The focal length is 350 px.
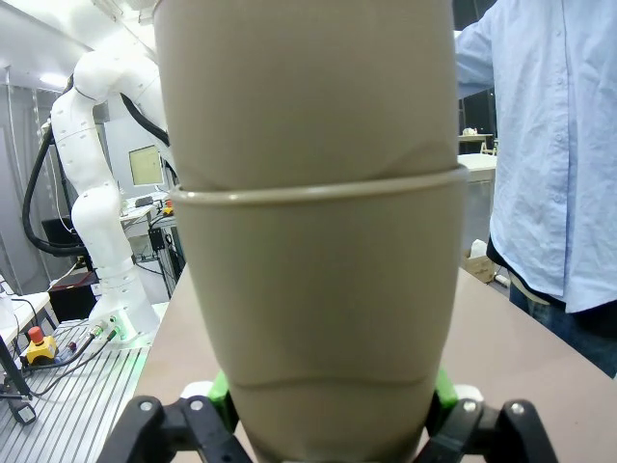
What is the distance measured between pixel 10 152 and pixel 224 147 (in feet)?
15.407

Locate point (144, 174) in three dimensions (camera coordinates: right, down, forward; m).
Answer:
(-1.476, -0.628, 3.018)

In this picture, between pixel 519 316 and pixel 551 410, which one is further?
pixel 519 316

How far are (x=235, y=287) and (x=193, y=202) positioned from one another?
0.78 inches

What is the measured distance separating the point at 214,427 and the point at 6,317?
1.022 metres

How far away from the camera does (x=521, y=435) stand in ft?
0.224

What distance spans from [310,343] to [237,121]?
48mm

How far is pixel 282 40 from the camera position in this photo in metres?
0.053

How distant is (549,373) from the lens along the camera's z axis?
0.292 meters

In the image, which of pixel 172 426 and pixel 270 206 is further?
pixel 172 426

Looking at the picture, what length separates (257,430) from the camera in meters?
0.094

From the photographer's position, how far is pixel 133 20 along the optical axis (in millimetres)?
2654

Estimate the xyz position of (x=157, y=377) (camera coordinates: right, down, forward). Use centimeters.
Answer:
(-22.1, 20.8, 48.0)

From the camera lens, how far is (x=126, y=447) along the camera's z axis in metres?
0.070

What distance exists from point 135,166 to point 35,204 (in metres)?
1.905

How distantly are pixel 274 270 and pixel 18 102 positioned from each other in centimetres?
497.3

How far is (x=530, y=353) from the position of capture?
1.087ft

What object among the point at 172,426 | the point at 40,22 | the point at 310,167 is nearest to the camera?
the point at 310,167

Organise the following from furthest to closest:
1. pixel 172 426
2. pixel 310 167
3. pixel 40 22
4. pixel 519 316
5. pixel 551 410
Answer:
1. pixel 40 22
2. pixel 519 316
3. pixel 551 410
4. pixel 172 426
5. pixel 310 167

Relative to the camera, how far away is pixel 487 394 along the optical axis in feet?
0.995

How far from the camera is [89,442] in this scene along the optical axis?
0.521 metres

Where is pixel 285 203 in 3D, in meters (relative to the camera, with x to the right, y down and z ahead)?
(-0.003, -0.007, 0.062)

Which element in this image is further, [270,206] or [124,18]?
[124,18]
